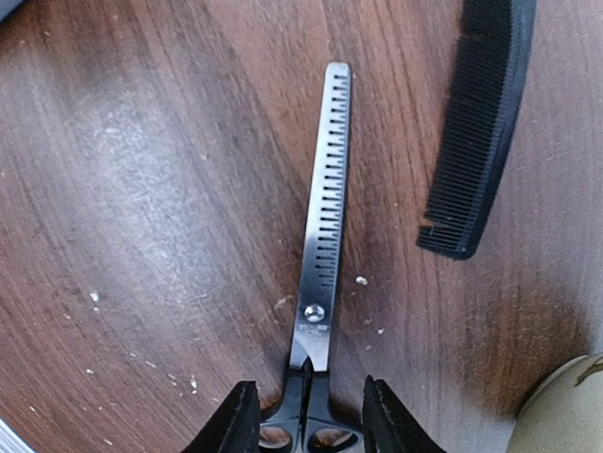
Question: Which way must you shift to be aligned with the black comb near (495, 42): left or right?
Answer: right

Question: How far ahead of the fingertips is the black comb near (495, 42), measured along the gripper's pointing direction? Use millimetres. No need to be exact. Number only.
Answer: 21

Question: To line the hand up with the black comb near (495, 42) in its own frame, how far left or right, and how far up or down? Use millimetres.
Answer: 51 right, then 106 up

